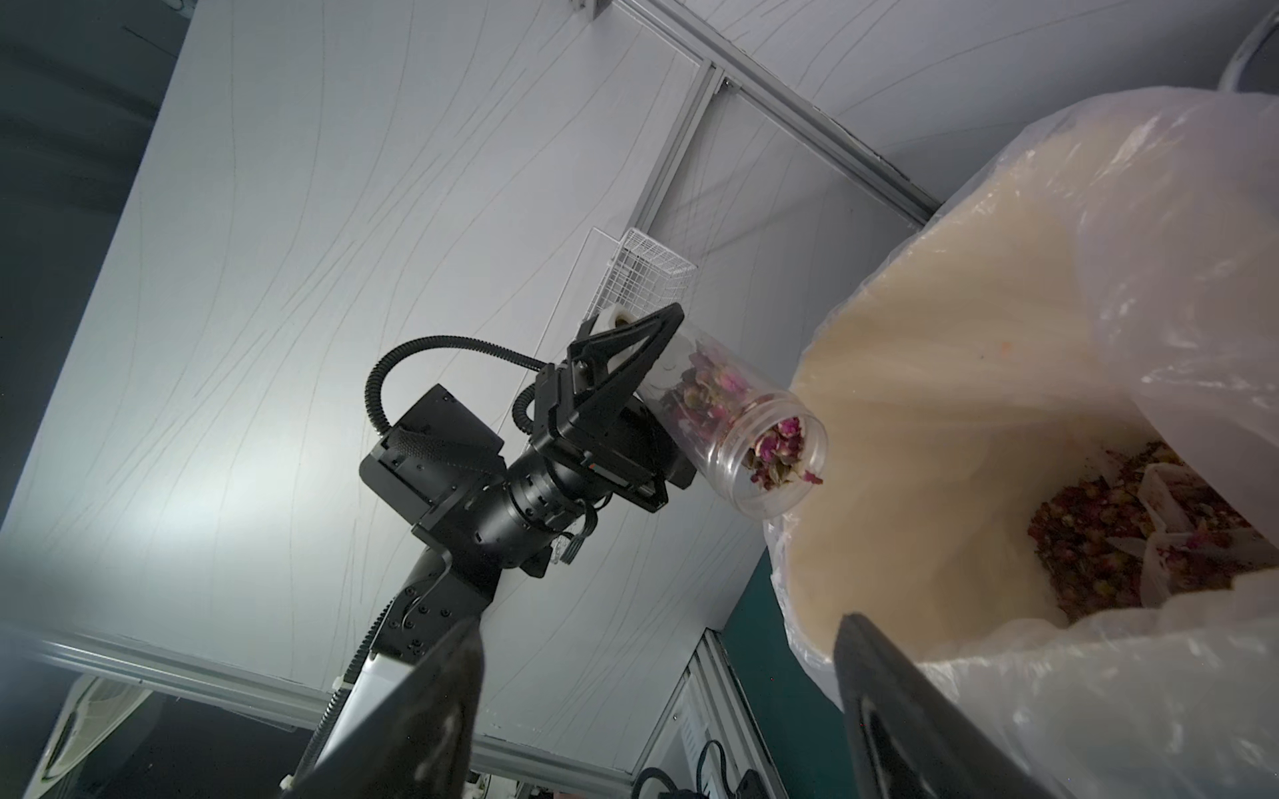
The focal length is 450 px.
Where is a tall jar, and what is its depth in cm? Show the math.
Position in the image: (753, 439)
Endpoints: (697, 467), (769, 381)
Apparent span = √((769 − 697)² + (467 − 381)²) = 112 px
Physical span ≈ 5.6 cm
Distance from the camera = focal length × physical span / apparent span = 450 × 5.6 / 112 = 22.5 cm
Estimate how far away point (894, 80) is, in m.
0.563
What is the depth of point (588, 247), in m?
0.643
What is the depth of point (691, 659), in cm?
74.3
